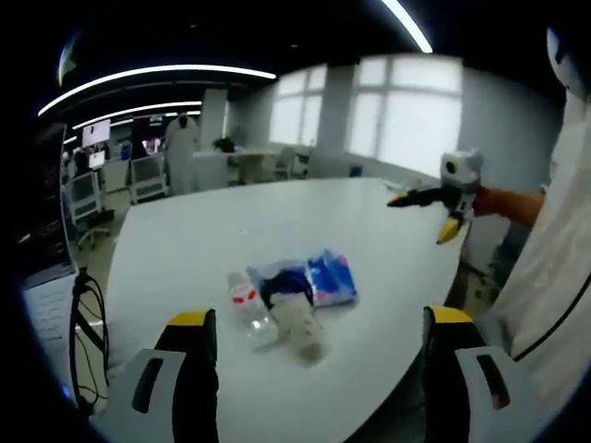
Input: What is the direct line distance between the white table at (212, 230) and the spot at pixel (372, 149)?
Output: ~262.0 cm.
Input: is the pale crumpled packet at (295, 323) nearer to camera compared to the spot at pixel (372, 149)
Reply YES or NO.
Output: YES.
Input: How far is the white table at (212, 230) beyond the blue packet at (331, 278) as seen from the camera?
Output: ~19.9 cm.
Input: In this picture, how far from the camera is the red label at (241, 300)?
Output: ~30.9 cm.
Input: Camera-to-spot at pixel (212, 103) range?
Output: ~414.1 cm.
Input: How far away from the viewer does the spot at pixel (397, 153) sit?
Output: ~239.4 cm.
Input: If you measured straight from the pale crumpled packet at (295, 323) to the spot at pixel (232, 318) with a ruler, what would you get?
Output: ~14.2 cm.
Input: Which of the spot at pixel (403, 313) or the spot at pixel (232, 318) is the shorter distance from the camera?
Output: The spot at pixel (232, 318).
